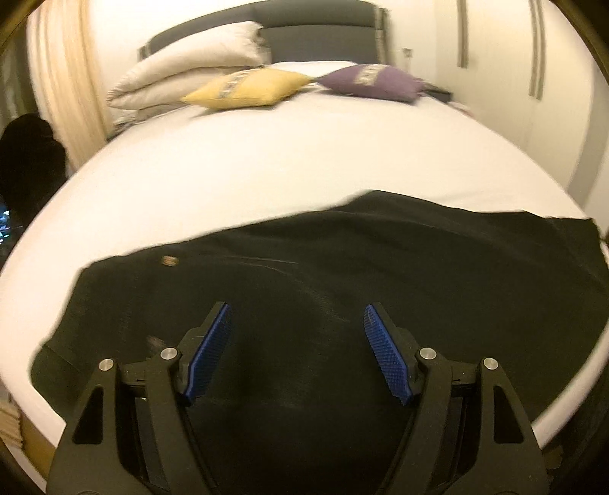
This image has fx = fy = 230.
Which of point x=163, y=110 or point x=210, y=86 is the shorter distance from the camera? point x=210, y=86
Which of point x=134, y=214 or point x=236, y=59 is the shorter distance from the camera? point x=134, y=214
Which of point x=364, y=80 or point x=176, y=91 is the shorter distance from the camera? point x=364, y=80
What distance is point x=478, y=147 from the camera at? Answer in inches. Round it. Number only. 16
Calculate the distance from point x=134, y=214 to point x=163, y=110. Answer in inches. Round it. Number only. 47
